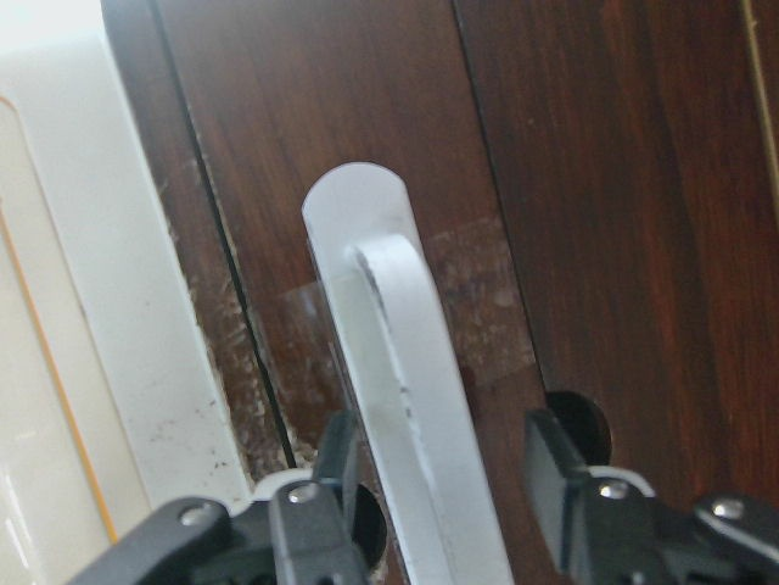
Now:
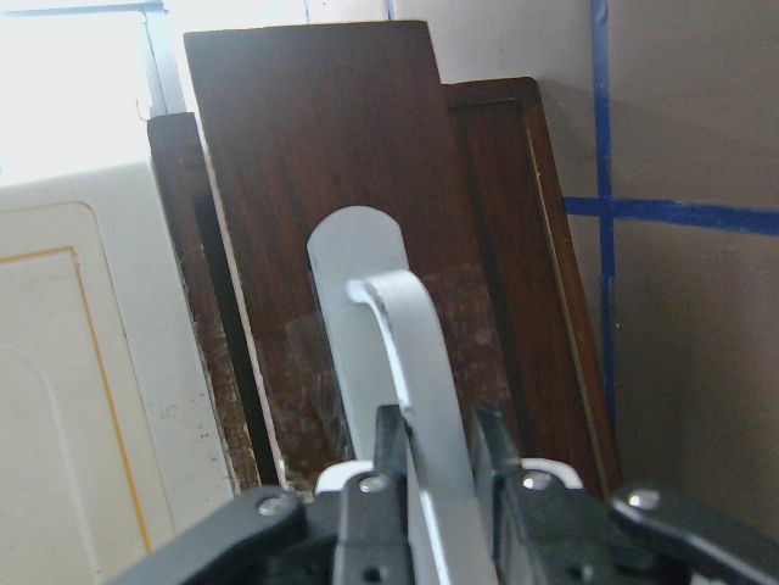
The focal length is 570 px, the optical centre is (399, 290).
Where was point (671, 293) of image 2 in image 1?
out of view
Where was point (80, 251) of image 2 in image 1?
[0, 178]
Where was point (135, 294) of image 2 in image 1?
[94, 246]
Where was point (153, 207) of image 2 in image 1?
[113, 100]
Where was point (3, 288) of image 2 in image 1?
out of view
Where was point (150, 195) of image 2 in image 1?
[105, 79]
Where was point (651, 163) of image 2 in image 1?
out of view
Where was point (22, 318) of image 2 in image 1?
out of view
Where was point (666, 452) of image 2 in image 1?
out of view
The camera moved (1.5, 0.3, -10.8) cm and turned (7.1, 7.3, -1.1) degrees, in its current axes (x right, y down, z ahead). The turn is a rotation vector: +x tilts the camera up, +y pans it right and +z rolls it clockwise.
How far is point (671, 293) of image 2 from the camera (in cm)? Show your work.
In image 1: out of view, so can't triangulate
Estimated depth ≈ 26.5 cm
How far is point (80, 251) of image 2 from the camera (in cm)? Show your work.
In image 1: (0, 178)
Lens distortion: small
Corrected for the turn = (0, 178) rotated by (-7.1, -7.3, 1.1) degrees = (-109, 233)
Disparity in x = -109 - 80 = -189 px
Pixels from centre = -109 - 399 = -508 px
Depth = (focal length · move right - pixels from centre · move ahead) / disparity = (570 · 1.5 - (-508) · (-10.8)) / (-189) = (855 - 5486.4) / (-189) = -4631.4 / (-189) = 24.5 cm
